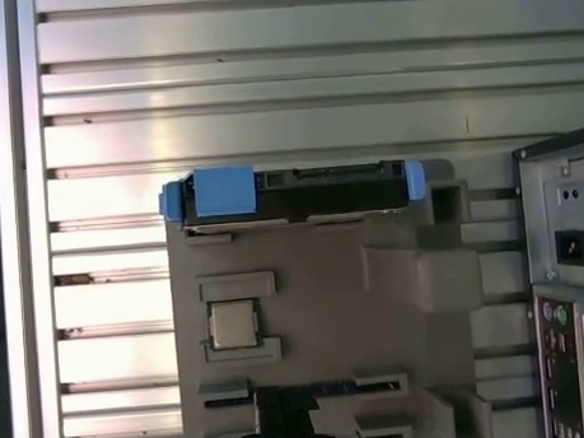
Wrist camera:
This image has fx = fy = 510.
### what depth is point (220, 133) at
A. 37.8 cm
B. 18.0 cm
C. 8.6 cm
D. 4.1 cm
A

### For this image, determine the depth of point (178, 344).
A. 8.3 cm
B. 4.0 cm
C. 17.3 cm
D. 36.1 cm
D

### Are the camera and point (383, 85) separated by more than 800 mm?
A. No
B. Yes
A

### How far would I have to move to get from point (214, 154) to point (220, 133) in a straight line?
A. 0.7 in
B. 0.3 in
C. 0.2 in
A

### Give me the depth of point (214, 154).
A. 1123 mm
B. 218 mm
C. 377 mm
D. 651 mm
C

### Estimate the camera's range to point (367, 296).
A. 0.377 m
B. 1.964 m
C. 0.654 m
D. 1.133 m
A

